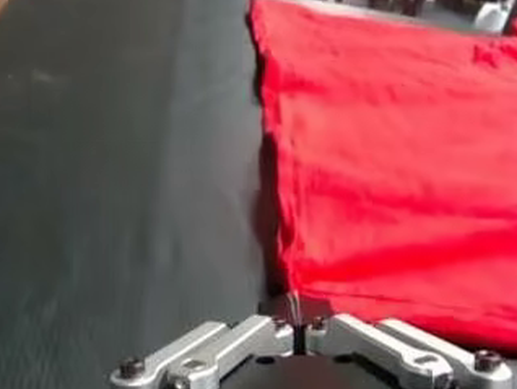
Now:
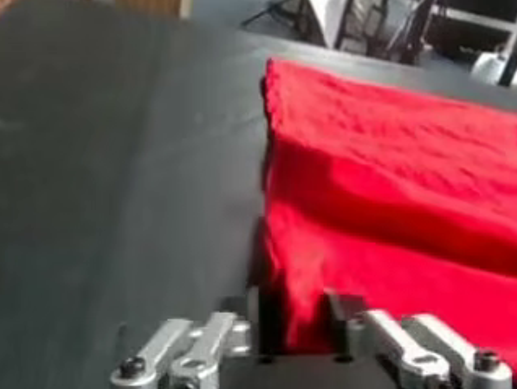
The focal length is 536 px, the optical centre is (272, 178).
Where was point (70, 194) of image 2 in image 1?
[118, 134]
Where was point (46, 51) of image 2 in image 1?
[76, 12]
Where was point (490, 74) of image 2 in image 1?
[492, 25]
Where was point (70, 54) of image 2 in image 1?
[98, 14]
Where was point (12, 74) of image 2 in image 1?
[50, 33]
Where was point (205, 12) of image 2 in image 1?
out of view
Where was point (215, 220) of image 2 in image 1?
[241, 154]
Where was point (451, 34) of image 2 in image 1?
out of view
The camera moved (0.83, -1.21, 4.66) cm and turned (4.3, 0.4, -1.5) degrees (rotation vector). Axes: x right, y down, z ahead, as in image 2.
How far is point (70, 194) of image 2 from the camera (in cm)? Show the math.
Match in image 1: (118, 134)
Lens distortion: small
Corrected for the turn = (118, 134) rotated by (-4.3, -0.4, 1.5) degrees = (115, 170)
Disparity in x = 115 - 70 = 45 px
Pixels from centre = 115 - 272 = -157 px
Depth = (focal length × move right - pixels from centre × move ahead) / disparity = (536 × 0.83 - (-157) × 4.66) / 45 = (444.88 - (-731.62)) / 45 = 1176.5 / 45 = 26.1 cm
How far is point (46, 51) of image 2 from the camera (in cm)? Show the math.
Match in image 1: (76, 12)
Lens distortion: small
Corrected for the turn = (76, 12) rotated by (-4.3, -0.4, 1.5) degrees = (80, 50)
Disparity in x = 80 - 46 = 34 px
Pixels from centre = 80 - 272 = -192 px
Depth = (focal length × move right - pixels from centre × move ahead) / disparity = (536 × 0.83 - (-192) × 4.66) / 34 = (444.88 - (-894.72)) / 34 = 1339.6 / 34 = 39.4 cm
